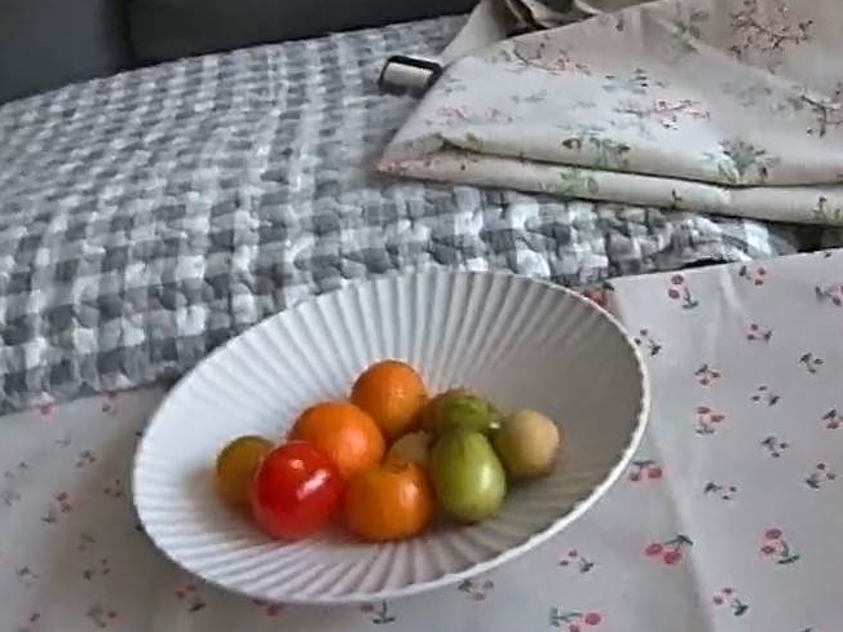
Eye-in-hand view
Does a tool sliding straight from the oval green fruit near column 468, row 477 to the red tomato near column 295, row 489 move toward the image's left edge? yes
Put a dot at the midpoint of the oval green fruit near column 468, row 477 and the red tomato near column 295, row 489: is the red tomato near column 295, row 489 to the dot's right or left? left
